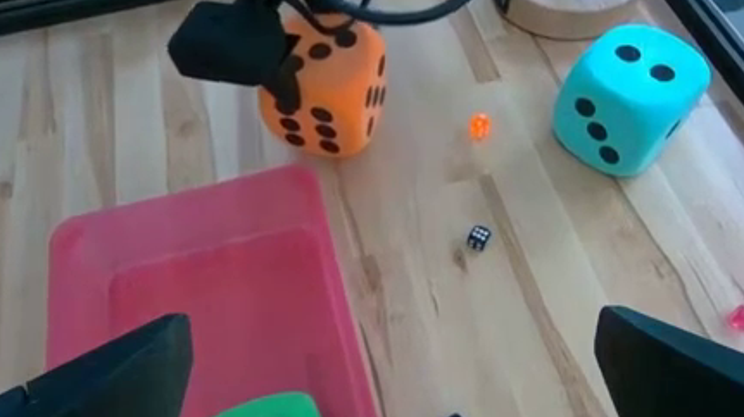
Question: From the camera, which is not to the right of the other, the teal die at (639, 78) or the orange die at (328, 126)?
A: the orange die B: the teal die
Answer: A

Question: A point further along the ray from the orange die at (328, 126) past the teal die at (639, 78) lies on which side of the teal die at (639, 78), left or right?
A: left B: right
Answer: B

